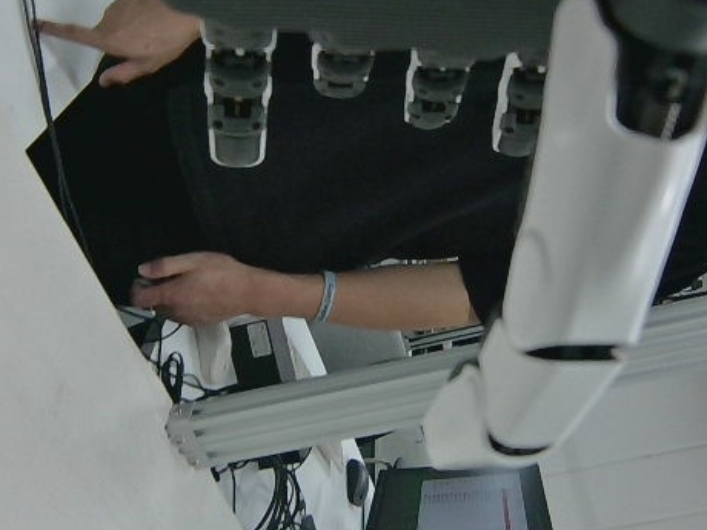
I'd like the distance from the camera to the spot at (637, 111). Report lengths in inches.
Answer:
3.0
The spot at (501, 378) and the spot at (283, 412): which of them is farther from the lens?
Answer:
spot at (283, 412)
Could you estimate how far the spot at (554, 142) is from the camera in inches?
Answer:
3.4
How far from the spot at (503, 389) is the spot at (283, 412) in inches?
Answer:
24.8
